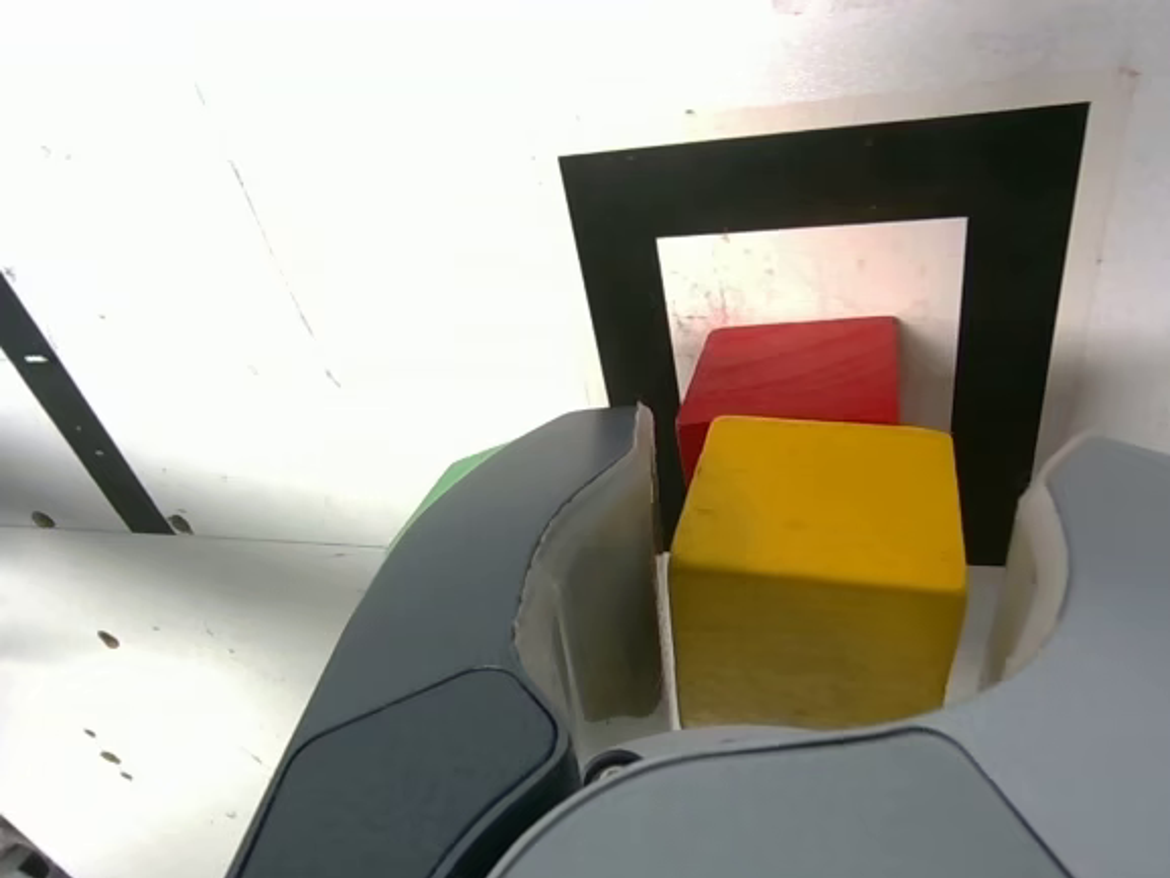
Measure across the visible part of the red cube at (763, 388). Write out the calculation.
Real span ≈ 4.6 cm
Endpoints: (680, 414), (901, 346)
Span in the image = √((901 − 680)² + (414 − 346)²) = 231 px
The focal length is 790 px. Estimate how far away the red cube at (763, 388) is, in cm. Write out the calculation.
Distance = focal length × real span ÷ span in the image = 790 × 4.6 ÷ 231 = 15.7 cm
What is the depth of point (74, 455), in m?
0.260
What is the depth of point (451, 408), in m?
0.209
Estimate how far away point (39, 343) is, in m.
0.232
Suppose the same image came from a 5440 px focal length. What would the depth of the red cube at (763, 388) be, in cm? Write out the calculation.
Distance = focal length × real span ÷ span in the image = 5440 × 4.6 ÷ 231 = 108.3 cm
